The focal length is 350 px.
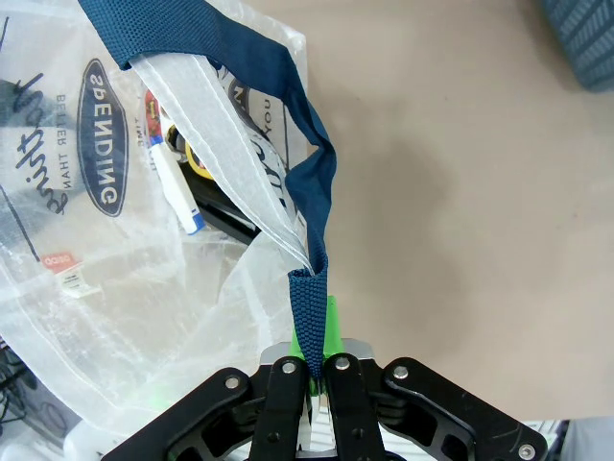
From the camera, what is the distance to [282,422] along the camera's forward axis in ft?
0.261

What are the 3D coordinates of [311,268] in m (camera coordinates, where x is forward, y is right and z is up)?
(0.114, 0.001, -0.010)

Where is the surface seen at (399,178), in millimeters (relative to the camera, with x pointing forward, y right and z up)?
(343, 95, 62)

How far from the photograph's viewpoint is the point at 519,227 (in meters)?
0.332

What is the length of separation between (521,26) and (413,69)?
0.150 metres

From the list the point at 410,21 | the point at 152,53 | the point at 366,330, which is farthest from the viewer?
the point at 366,330

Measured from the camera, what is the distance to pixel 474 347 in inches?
14.46

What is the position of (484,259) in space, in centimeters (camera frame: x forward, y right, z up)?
(34.6, 19.5, -2.4)

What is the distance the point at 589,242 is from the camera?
0.318 m

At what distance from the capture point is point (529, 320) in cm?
35.0

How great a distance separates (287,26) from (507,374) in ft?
1.609

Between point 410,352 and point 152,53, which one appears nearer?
point 152,53

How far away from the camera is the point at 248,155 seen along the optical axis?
0.324 feet

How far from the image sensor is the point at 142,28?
0.077m

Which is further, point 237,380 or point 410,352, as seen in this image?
point 410,352

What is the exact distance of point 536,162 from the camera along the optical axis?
0.313 m

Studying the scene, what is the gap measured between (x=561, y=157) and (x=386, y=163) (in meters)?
0.210

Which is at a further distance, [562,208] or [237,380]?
[562,208]

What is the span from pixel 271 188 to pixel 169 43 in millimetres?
54

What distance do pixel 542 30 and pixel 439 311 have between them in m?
0.353

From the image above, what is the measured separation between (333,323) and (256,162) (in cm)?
6.2

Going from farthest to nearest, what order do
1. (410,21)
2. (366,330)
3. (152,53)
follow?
(366,330), (410,21), (152,53)

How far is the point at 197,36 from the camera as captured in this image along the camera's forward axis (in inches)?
3.47
